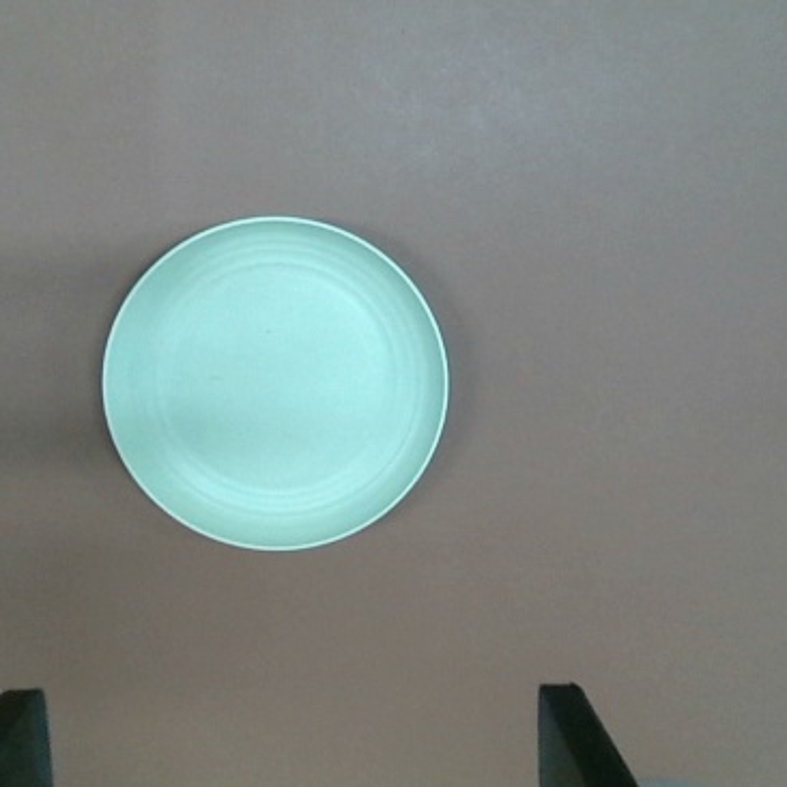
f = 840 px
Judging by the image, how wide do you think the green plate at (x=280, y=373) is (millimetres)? approximately 224 millimetres
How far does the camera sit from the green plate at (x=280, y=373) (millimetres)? approximately 558 millimetres
